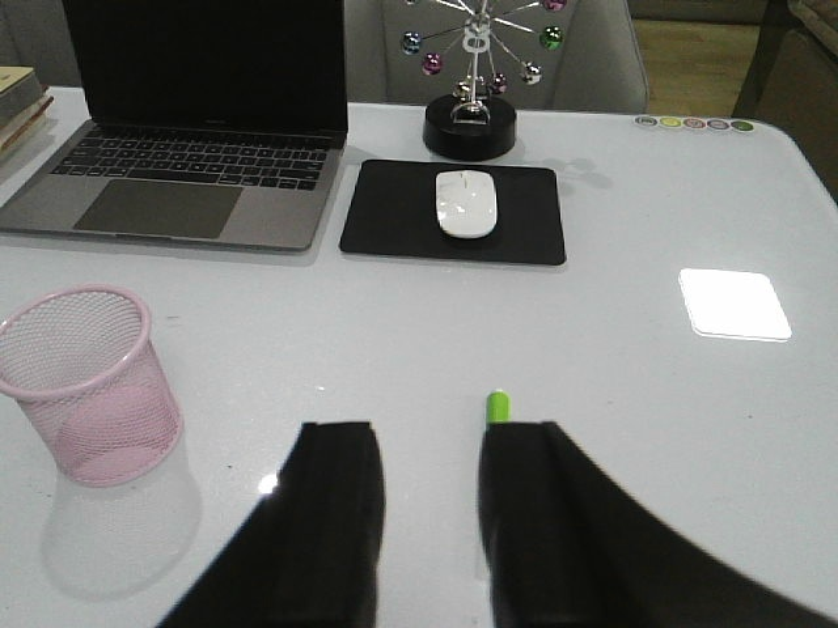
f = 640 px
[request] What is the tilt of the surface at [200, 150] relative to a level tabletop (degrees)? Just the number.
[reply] 0
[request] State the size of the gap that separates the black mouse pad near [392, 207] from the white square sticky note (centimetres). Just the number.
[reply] 9.9
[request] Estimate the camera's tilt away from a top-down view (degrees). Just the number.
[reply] 45
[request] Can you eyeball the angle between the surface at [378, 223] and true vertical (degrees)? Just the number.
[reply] 90
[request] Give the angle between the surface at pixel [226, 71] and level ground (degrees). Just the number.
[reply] 82
